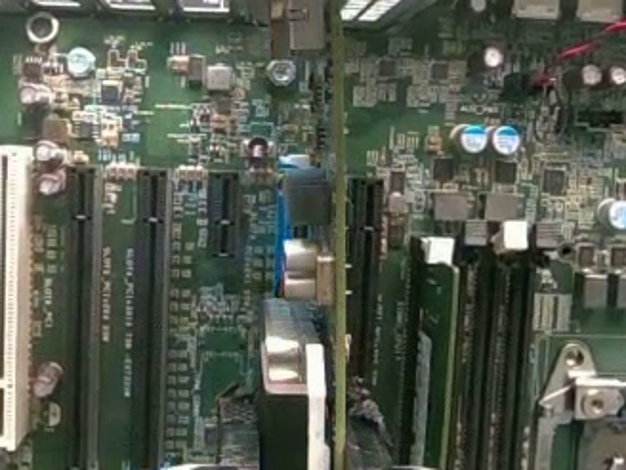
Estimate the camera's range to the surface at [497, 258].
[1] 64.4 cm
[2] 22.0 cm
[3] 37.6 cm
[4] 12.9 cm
[2]
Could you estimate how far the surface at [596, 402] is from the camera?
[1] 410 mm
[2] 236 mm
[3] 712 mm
[2]
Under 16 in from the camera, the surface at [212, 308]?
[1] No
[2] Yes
[2]
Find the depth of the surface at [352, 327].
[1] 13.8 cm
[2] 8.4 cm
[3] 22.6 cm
[3]
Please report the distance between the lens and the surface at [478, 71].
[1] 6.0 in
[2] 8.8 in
[2]
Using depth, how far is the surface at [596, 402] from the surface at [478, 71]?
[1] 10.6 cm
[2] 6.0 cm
[1]
